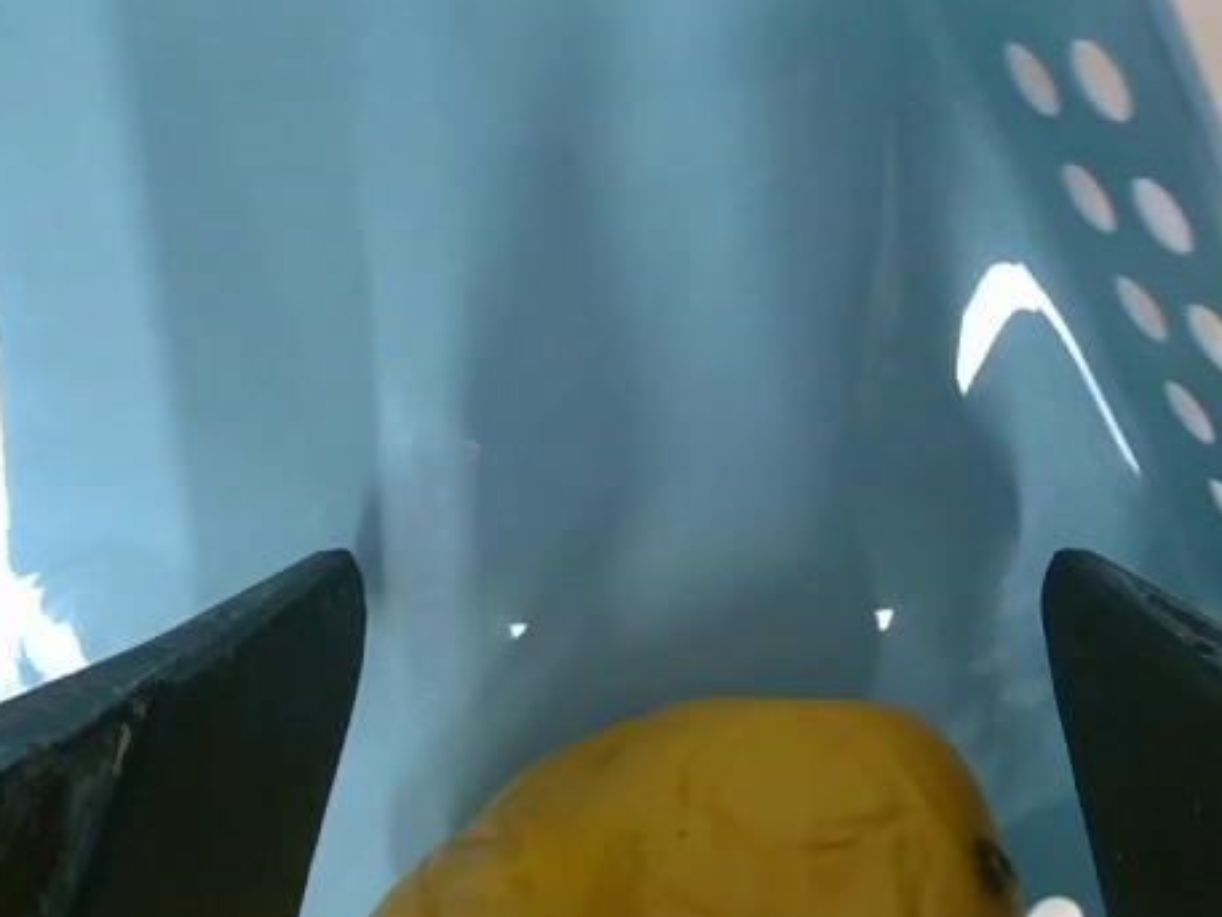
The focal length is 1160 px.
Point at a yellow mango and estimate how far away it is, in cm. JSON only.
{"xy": [683, 883], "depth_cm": 11.8}
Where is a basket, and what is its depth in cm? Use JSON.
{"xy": [1204, 429], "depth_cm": 13.1}
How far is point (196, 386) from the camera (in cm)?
14.2
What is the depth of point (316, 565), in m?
0.133
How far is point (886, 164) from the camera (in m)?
0.142
